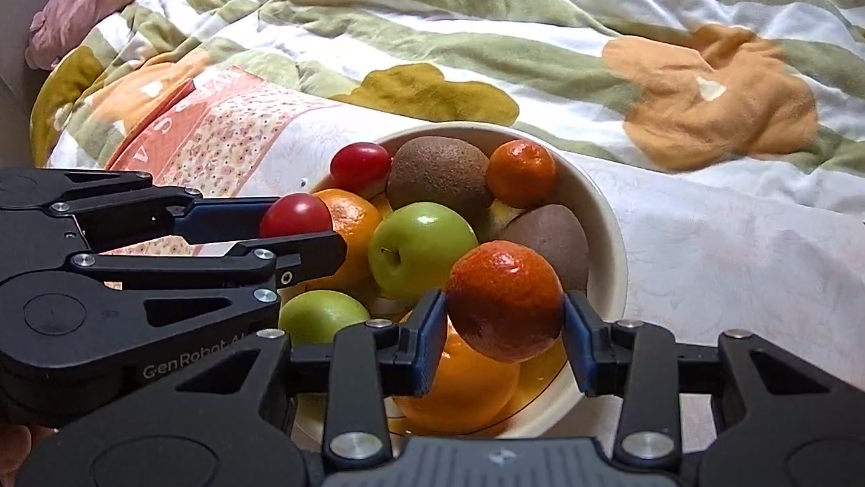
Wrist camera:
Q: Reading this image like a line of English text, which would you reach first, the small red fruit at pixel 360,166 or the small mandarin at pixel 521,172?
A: the small red fruit
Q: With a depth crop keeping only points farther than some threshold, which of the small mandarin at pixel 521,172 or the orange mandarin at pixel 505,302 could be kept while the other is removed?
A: the small mandarin
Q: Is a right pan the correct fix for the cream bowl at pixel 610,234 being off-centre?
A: yes
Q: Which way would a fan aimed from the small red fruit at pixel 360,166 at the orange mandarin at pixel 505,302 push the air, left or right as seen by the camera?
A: right
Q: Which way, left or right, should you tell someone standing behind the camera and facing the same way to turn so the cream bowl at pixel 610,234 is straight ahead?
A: right
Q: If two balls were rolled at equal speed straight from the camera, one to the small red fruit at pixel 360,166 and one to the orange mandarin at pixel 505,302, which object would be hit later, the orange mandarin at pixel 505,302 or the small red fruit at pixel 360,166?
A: the small red fruit
